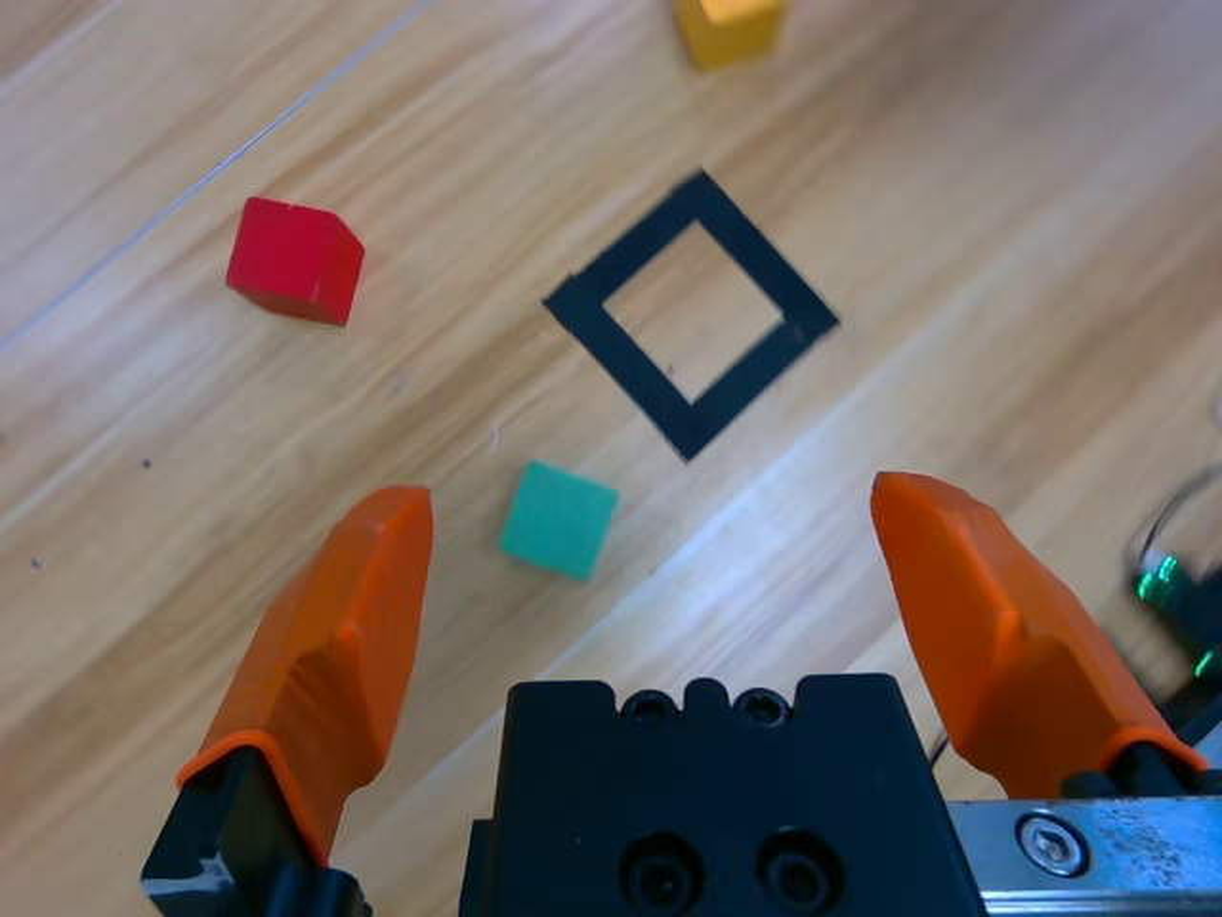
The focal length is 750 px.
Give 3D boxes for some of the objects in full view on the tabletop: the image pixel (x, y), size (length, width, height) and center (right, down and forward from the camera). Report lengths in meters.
red cube: [293, 260], [0.045, 0.044, 0.041], [-0.138, -0.084, 0.337] m

